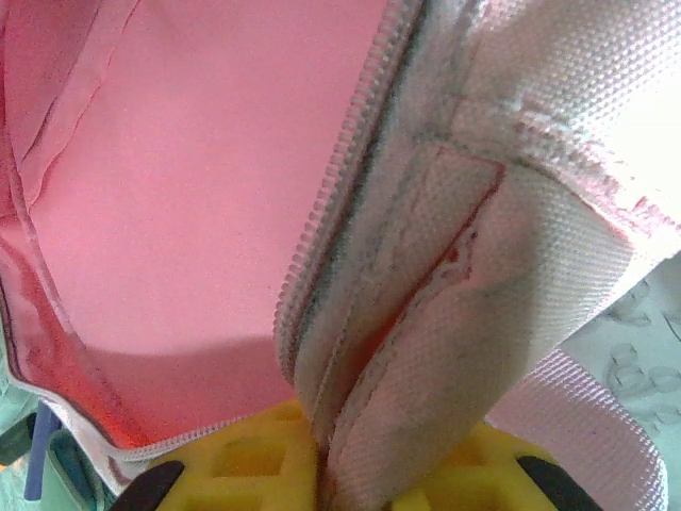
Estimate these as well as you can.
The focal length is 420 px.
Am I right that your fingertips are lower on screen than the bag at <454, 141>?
yes
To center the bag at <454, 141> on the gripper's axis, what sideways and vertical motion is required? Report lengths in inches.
right: 0.5 and up: 2.4
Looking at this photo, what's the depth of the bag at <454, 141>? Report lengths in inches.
2.2
